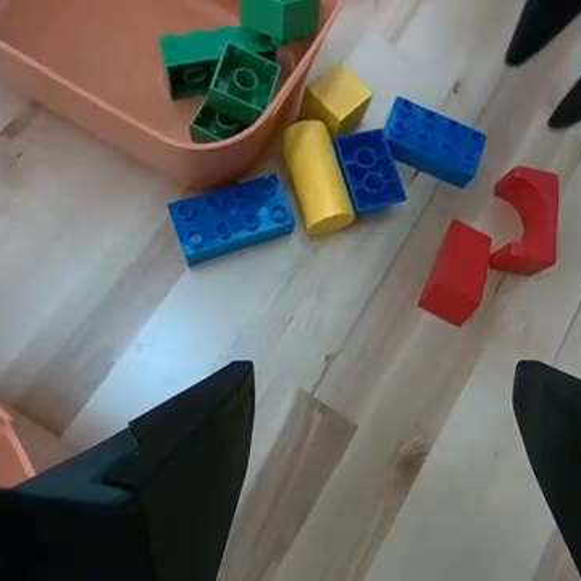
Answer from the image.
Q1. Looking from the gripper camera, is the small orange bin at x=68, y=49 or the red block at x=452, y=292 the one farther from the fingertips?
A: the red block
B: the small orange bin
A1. B

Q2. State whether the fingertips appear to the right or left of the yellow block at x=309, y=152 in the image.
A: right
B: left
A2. A

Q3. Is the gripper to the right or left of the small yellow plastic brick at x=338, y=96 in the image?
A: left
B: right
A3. B

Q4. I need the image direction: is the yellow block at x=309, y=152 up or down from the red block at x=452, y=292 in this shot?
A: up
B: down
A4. A

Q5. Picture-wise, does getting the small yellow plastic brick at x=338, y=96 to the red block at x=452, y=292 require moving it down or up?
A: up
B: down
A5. B

